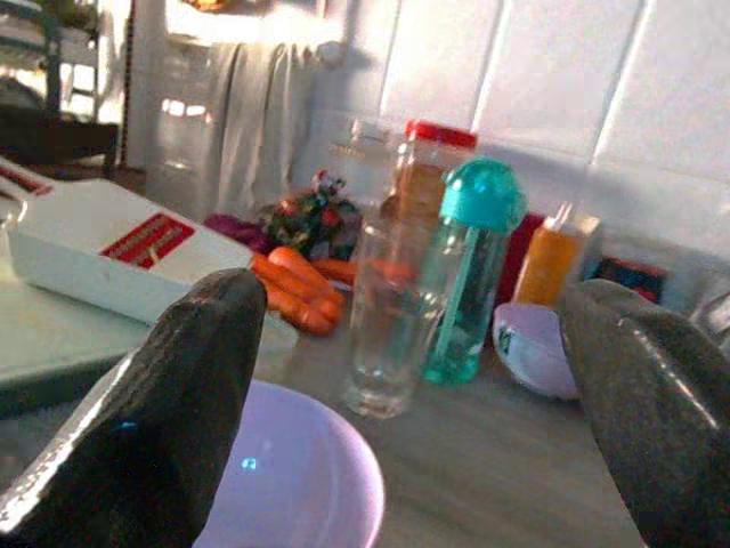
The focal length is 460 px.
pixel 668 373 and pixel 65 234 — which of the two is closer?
pixel 668 373

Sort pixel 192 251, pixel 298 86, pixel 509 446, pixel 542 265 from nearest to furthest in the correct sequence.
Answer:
pixel 509 446, pixel 192 251, pixel 542 265, pixel 298 86

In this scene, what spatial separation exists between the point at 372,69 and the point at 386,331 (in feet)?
2.008

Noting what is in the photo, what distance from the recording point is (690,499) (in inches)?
2.45

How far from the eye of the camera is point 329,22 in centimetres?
86.3

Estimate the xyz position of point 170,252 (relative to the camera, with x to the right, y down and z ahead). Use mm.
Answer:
(-174, -13, 414)

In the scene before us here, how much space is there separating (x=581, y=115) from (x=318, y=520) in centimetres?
61.5

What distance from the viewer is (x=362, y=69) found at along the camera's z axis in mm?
832

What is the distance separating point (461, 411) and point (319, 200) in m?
0.401

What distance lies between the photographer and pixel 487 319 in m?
0.436

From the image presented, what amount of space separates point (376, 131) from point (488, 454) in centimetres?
56.3

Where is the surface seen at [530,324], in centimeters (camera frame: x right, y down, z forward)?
(16.9, 5.8, 47.0)

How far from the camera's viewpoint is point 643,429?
0.070m

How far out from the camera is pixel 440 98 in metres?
0.746

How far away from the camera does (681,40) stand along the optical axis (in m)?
0.555

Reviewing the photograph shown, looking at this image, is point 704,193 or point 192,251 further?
point 704,193

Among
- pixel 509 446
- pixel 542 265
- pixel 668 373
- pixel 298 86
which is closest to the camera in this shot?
pixel 668 373

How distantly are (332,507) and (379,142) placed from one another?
0.636m

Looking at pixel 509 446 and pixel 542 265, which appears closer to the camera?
pixel 509 446

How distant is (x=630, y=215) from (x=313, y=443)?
1.768 ft

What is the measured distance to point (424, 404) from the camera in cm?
39.2

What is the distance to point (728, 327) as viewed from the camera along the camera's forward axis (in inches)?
18.59

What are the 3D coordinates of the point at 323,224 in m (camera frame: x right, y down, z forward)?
(-0.061, -0.063, 0.676)
